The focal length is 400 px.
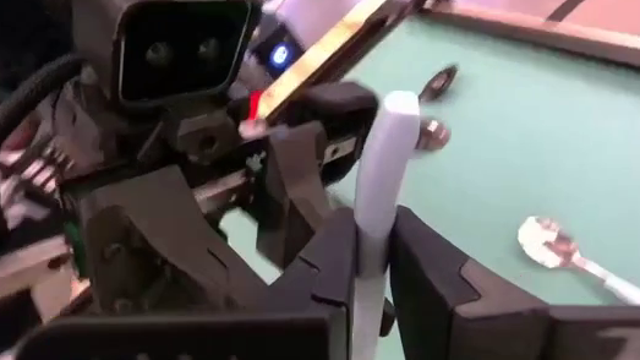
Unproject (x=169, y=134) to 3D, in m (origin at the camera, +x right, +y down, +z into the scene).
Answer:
(-0.055, -0.017, 0.148)

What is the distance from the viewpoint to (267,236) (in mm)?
162

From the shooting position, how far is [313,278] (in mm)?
68

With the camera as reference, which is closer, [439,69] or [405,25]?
[439,69]

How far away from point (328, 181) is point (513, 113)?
26.2 centimetres

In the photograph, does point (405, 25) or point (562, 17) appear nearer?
point (405, 25)

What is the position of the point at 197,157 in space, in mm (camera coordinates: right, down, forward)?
(-46, -9, 154)

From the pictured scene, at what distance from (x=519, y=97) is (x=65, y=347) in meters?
0.441

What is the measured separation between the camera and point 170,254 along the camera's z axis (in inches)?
4.66

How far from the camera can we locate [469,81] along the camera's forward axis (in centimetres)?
45.2

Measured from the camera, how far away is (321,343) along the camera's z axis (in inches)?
1.40

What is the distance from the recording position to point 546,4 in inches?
63.25

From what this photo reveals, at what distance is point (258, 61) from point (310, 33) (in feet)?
3.333

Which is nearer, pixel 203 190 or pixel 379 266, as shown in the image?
pixel 379 266

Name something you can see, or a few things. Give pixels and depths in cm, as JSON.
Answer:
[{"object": "light blue handle", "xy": [372, 219], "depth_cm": 8.9}]

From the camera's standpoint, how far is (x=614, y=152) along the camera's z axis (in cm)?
31.0

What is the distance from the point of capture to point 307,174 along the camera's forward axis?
15.7cm

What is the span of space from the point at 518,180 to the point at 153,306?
318 millimetres
